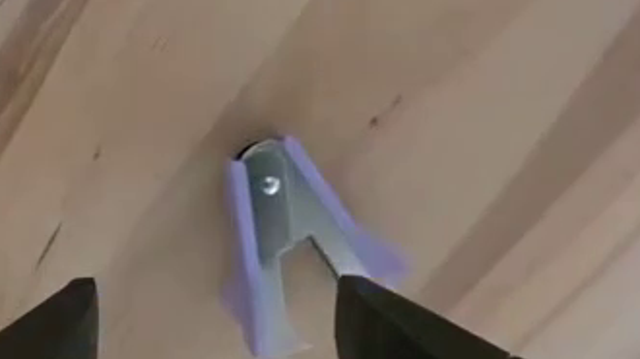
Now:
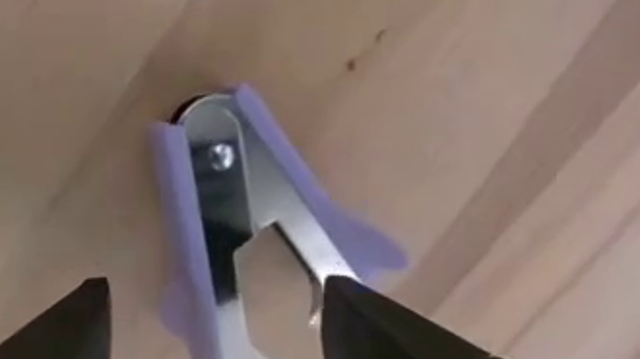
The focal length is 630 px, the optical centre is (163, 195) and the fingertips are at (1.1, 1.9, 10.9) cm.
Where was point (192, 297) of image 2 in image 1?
[245, 287]
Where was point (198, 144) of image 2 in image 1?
[254, 175]
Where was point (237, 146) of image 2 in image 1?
[283, 178]
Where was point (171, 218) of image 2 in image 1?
[232, 228]
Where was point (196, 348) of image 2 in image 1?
[247, 325]
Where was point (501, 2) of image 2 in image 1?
[491, 79]
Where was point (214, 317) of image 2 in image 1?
[261, 302]
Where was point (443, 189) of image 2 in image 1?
[448, 218]
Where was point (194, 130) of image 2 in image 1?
[252, 166]
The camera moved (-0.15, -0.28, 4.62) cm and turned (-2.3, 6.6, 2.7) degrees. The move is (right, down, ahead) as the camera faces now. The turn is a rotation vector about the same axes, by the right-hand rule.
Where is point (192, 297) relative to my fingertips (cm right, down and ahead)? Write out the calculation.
In image 1: (245, 287)
Lens distortion: small
With the camera's turn undone = (245, 287) rotated by (2.3, -6.6, -2.7) degrees = (175, 258)
Disparity in y = 258 - 297 = -39 px
Pixels from centre = 258 - 195 = 63 px
Depth = (focal length · move down - pixels from centre · move ahead) / disparity = (630 · (-0.28) - 63 · 4.62) / (-39) = (-176.4 - 291.06) / (-39) = -467.46 / (-39) = 12.0 cm
Right of the camera = (x - centre x) · depth / focal length = (192 - 163) · 12.0 / 630 = 0.6 cm
Down from the camera = (y - centre y) · depth / focal length = (297 - 195) · 12.0 / 630 = 1.9 cm
From the fingertips = (right, down, depth) - fingertips = (0.6, 1.9, 12.0) - (1.1, 1.9, 10.9) = (-0.5, 0.0, 1.1) cm
Between the fingers? maybe
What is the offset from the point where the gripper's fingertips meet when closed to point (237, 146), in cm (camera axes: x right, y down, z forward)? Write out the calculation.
In image 1: (283, 178)
Lens distortion: small
With the camera's turn undone = (283, 178) rotated by (2.3, -6.6, -2.7) degrees = (208, 149)
Disparity in x = 208 - 237 = -29 px
Pixels from centre = 208 - 163 = 45 px
Depth = (focal length · move right - pixels from centre · move ahead) / disparity = (630 · (-0.15) - 45 · 4.62) / (-29) = (-94.5 - 207.9) / (-29) = -302.4 / (-29) = 10.4 cm
Right of the camera = (x - centre x) · depth / focal length = (237 - 163) · 10.4 / 630 = 1.2 cm
Down from the camera = (y - centre y) · depth / focal length = (146 - 195) · 10.4 / 630 = -0.8 cm
From the fingertips = (right, down, depth) - fingertips = (1.2, -0.8, 10.4) - (1.1, 1.9, 10.9) = (0.1, -2.7, -0.5) cm
Between the fingers? no
